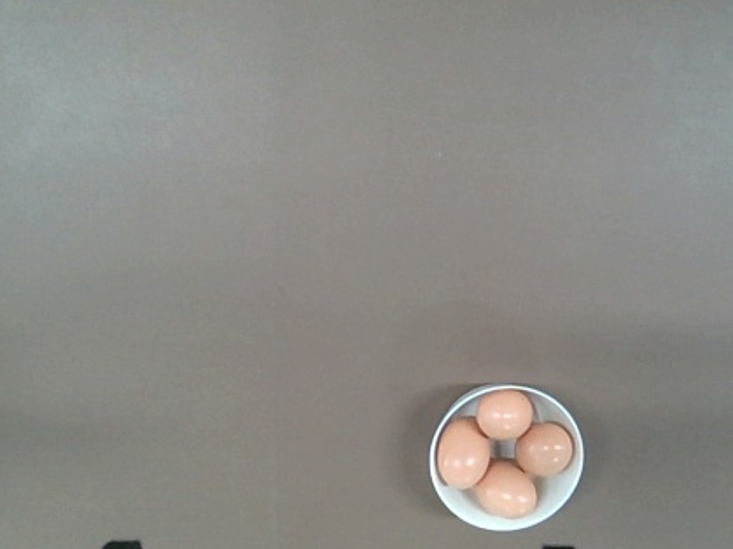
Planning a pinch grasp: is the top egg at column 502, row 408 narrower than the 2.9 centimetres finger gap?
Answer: No
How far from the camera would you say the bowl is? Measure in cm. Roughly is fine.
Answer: 54 centimetres
